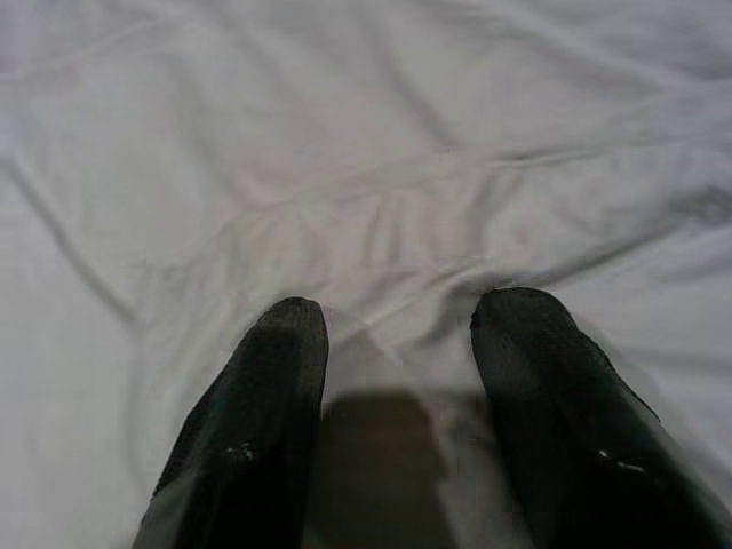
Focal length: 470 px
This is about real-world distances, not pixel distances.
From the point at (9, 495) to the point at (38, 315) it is 5 centimetres.
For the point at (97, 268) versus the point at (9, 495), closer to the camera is the point at (9, 495).
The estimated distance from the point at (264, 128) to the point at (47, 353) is 9 centimetres.
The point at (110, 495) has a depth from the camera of 11 centimetres.
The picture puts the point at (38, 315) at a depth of 13 centimetres.
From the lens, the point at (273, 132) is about 14 centimetres away.
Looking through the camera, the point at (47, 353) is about 13 centimetres away.
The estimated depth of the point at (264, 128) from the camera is 14 centimetres.
